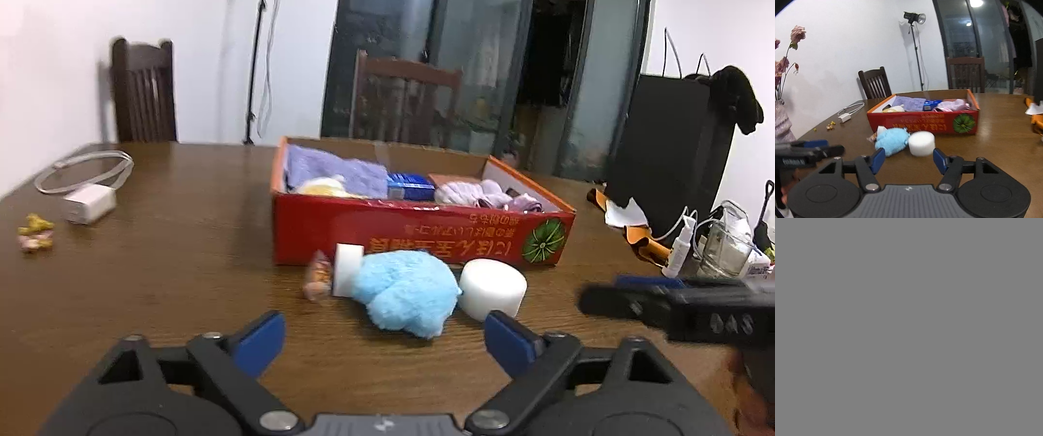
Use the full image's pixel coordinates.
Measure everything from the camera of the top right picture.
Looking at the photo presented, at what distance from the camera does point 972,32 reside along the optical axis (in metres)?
1.411

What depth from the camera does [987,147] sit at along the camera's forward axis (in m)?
0.244

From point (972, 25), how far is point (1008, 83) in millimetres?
1131

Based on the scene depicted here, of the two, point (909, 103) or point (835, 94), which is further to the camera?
point (835, 94)

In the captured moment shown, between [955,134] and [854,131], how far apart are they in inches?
13.88

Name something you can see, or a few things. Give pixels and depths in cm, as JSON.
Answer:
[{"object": "small snack packet", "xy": [872, 138], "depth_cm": 34.8}, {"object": "white foam cylinder", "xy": [921, 145], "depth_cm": 25.5}, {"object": "red cardboard box", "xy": [925, 122], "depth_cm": 32.1}, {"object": "fluffy light-blue plush", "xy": [891, 141], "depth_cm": 28.8}]

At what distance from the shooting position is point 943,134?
329mm

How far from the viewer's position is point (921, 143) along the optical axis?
0.258 metres

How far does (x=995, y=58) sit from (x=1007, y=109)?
1760mm

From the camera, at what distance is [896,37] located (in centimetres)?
149.9

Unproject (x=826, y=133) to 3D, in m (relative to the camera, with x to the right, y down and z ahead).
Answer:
(-0.375, 0.057, 0.469)

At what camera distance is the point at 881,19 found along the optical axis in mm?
1120

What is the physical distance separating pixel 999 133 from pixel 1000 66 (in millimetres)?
1972

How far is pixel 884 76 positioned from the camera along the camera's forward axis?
121.6 centimetres

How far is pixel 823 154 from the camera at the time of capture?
0.143 metres

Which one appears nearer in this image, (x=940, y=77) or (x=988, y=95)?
(x=988, y=95)

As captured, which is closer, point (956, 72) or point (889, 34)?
point (956, 72)

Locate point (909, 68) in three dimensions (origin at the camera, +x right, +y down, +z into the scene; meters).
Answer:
(0.000, -0.866, 1.923)
